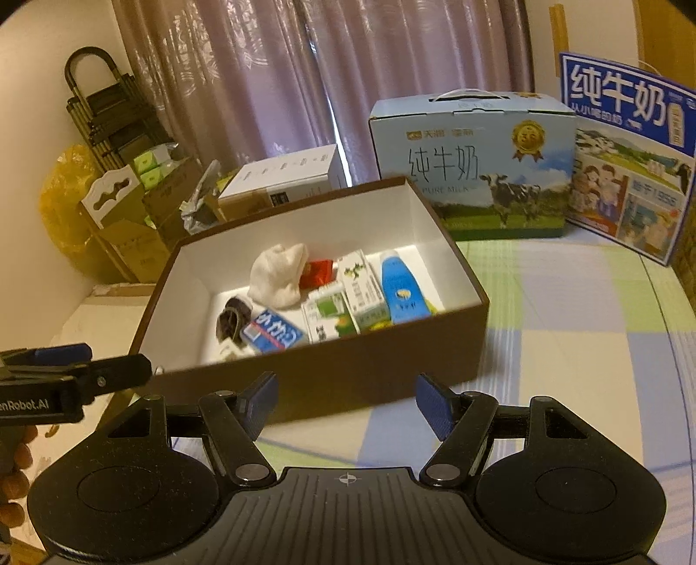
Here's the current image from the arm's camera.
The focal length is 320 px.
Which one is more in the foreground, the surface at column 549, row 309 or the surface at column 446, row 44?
The surface at column 549, row 309.
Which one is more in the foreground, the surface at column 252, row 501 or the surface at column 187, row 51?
The surface at column 252, row 501.
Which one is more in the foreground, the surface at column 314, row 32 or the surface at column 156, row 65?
The surface at column 314, row 32.
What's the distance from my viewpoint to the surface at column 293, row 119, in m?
1.335 meters.
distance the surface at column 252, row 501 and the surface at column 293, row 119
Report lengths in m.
1.579 meters.
